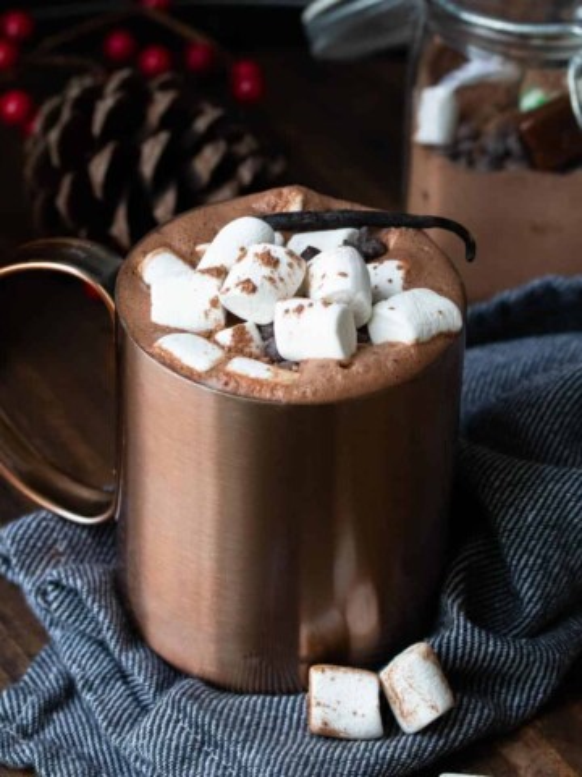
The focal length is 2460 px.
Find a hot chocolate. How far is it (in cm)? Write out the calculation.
Position in the image: (290, 300)
Edge pixels: (118, 290), (461, 313)
Apparent size = √((461 - 118)² + (313 - 290)²) = 344 px
True size ≈ 8.0 cm
Distance = focal length · true size / apparent size = 2460 · 8.0 / 344 = 57.2 cm
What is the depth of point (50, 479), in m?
0.658
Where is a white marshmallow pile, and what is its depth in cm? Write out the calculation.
Position in the image: (288, 297)
Edge pixels: (146, 284), (459, 313)
Apparent size = √((459 - 146)² + (313 - 284)²) = 314 px
True size ≈ 7.4 cm
Distance = focal length · true size / apparent size = 2460 · 7.4 / 314 = 58.0 cm
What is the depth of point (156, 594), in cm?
60.9
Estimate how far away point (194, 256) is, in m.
0.601
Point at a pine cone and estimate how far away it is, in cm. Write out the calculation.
Position in the image: (134, 157)
Edge pixels: (25, 167), (280, 157)
Apparent size = √((280 - 25)² + (167 - 157)²) = 255 px
True size ≈ 8.0 cm
Distance = focal length · true size / apparent size = 2460 · 8.0 / 255 = 77.2 cm
